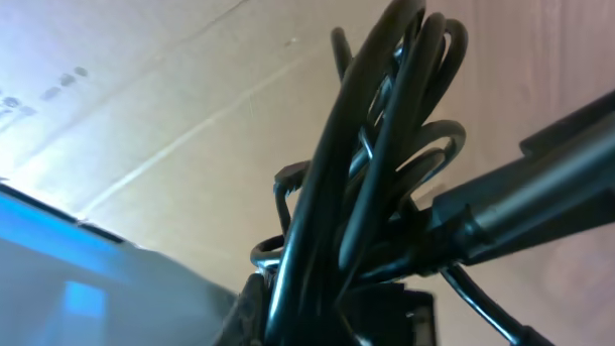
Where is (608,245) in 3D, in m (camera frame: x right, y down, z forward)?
(0.455, 0.110, 0.500)

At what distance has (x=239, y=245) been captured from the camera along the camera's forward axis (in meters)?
0.890

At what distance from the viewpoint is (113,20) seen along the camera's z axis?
0.453m

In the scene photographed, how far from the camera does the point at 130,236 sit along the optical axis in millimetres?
731

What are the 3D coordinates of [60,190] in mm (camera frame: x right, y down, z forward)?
(-461, 32, 597)

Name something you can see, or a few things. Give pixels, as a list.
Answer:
- cords (385, 144)

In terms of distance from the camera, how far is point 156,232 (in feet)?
2.463

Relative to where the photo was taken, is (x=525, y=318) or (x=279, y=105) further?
(x=525, y=318)

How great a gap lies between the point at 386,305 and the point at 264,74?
0.476 metres

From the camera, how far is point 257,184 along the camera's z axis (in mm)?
765

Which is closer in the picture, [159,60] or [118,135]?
[159,60]

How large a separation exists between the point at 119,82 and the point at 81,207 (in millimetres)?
288

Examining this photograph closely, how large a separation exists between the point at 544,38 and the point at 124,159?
0.666 m

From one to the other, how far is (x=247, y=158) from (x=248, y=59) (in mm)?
221

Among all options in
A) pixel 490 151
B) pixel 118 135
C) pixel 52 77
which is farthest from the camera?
pixel 490 151

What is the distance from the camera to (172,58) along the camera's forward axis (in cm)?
51.3

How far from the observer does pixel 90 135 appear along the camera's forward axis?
0.551 m

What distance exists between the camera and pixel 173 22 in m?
0.478
